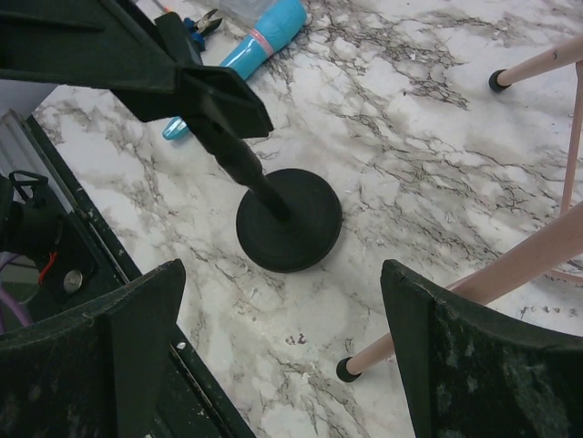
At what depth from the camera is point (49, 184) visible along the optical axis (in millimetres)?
519

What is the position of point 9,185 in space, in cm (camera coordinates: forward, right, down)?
(40.2, -32.5, -4.1)

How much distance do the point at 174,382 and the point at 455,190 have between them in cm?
34.6

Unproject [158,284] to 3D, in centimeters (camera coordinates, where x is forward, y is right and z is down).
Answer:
(12.2, -4.7, 2.1)

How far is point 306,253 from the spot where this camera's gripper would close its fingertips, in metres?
0.199

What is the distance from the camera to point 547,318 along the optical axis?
11.33 inches

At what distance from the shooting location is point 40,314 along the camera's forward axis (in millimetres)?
456

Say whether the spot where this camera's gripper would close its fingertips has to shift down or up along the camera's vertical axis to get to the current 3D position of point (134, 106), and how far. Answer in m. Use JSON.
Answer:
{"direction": "up", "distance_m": 0.076}

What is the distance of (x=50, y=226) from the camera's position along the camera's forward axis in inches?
18.00

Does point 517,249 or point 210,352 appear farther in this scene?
point 210,352

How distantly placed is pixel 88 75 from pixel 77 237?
1.249 feet

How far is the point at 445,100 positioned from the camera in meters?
0.371

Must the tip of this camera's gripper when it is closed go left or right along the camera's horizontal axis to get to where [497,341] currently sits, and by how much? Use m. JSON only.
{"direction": "right", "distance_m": 0.042}

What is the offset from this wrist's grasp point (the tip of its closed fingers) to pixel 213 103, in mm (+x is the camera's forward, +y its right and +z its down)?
(8, -30, -72)

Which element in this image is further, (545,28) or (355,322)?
(545,28)

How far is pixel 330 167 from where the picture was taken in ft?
1.280

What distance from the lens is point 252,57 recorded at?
43.6 centimetres

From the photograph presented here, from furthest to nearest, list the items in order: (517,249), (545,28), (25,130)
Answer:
(25,130) > (545,28) > (517,249)

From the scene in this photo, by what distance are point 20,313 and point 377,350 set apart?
0.467 m

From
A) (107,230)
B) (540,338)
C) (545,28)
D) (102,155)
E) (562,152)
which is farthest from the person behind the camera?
(102,155)

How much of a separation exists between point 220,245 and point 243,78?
0.694 ft

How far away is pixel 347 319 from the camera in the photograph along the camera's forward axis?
33.7cm

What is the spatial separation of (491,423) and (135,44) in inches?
6.95

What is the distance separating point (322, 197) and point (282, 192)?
42mm

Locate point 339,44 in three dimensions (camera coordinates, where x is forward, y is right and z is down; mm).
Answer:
(436, 55, -218)

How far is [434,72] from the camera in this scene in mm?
385
